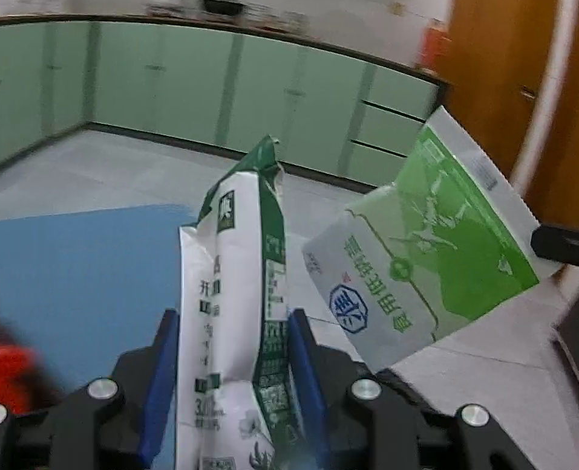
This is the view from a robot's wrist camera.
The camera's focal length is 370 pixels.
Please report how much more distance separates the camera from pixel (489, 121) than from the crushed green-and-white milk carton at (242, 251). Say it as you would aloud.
two hundred twenty-five centimetres
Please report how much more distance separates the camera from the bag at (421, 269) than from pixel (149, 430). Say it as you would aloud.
fifteen centimetres
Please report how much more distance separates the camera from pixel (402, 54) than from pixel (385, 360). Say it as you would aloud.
two hundred two centimetres
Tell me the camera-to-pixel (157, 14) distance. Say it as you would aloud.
two hundred centimetres
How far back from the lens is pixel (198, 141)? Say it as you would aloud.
two hundred seventeen centimetres
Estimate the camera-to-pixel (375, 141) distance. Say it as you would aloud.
two hundred four centimetres
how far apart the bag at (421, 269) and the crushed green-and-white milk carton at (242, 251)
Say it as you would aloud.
fourteen centimetres
